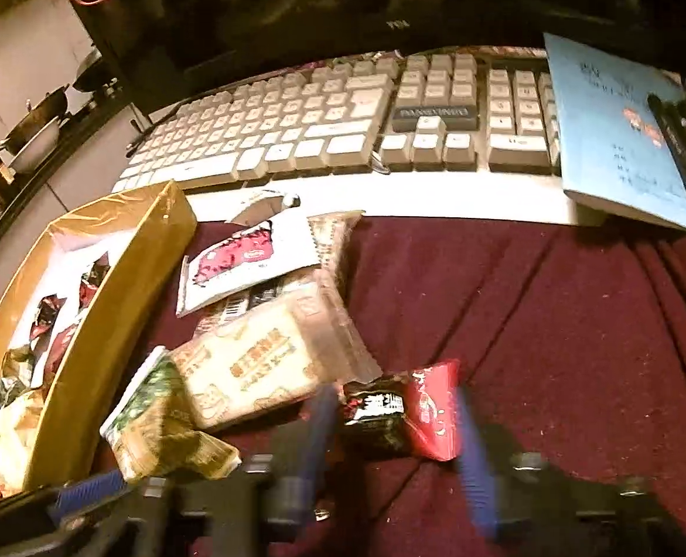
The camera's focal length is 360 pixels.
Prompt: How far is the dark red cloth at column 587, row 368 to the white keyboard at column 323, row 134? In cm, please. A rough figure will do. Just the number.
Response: 21

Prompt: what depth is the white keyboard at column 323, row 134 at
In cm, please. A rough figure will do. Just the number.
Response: 23

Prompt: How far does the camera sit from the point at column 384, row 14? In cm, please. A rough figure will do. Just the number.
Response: 24

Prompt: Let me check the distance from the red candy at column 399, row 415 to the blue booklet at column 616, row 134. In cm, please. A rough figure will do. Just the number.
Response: 19

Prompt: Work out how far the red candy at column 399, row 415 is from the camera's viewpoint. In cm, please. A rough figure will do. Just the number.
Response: 11

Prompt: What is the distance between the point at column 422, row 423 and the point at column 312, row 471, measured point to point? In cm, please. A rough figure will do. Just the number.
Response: 5

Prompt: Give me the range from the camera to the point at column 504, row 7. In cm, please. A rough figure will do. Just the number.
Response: 20

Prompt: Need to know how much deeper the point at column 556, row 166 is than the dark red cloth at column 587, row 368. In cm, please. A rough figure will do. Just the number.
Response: 6

